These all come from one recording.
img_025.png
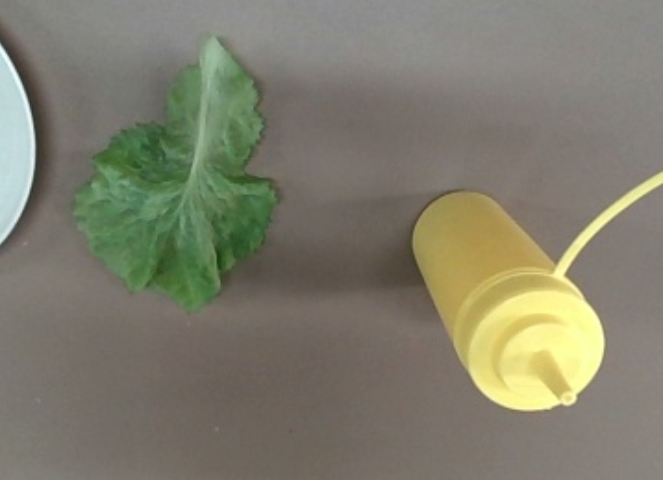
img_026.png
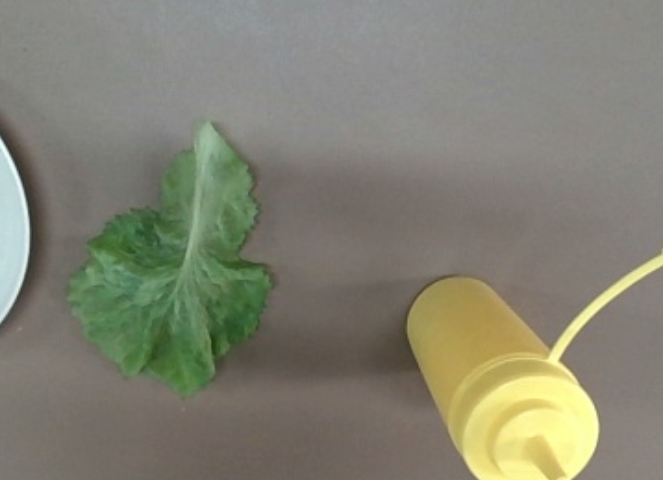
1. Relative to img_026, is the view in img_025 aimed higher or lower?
lower
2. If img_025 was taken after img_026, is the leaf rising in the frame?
yes
